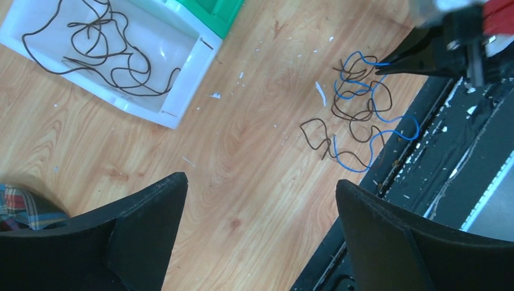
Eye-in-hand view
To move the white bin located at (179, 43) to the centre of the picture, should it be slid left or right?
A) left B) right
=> B)
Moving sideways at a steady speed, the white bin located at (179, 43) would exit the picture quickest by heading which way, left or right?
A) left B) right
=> A)
